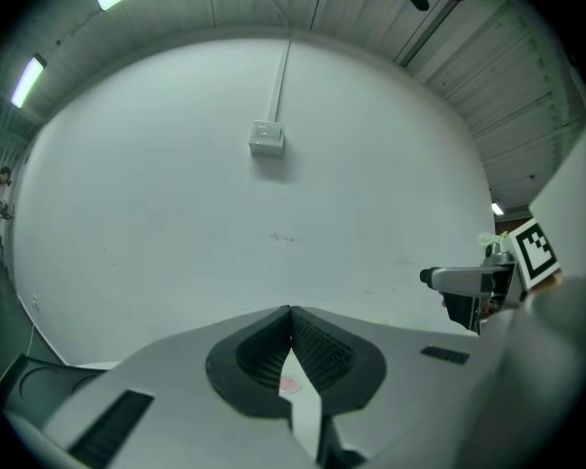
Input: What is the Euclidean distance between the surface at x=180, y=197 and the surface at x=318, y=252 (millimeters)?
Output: About 396 millimeters.
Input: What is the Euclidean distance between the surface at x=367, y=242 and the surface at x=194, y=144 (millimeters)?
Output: About 583 millimeters.
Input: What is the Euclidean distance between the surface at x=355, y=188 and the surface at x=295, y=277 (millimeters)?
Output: About 310 millimeters.
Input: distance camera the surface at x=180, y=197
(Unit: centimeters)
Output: About 32.7 centimeters.
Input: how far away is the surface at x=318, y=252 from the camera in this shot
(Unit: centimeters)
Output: About 37.5 centimeters.
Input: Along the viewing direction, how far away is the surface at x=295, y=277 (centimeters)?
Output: About 36.0 centimeters.
